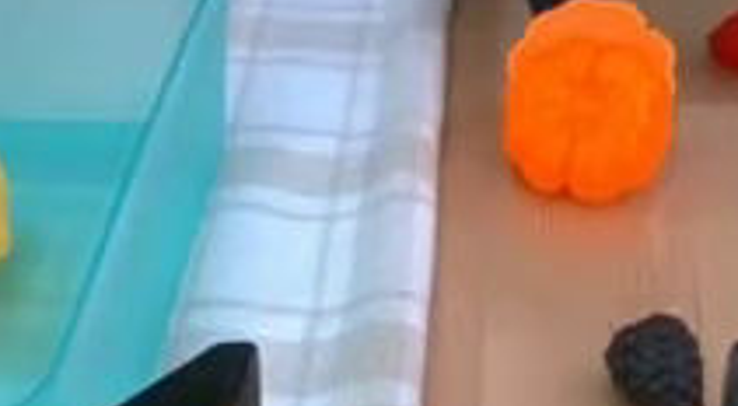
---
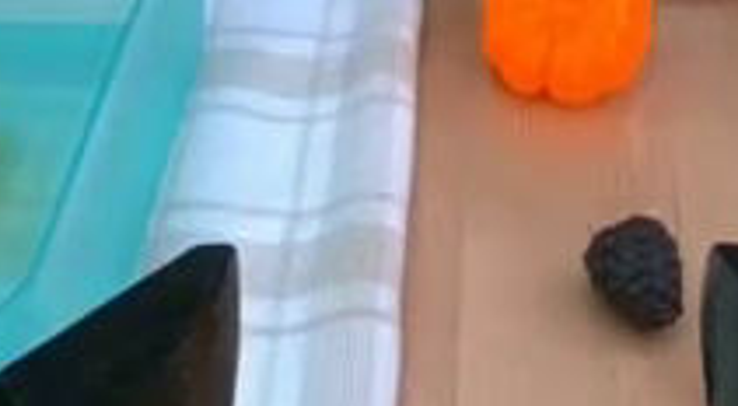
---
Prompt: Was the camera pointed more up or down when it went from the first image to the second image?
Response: down

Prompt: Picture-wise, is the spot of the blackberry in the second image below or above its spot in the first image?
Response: above

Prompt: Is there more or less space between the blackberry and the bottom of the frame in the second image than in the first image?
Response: more

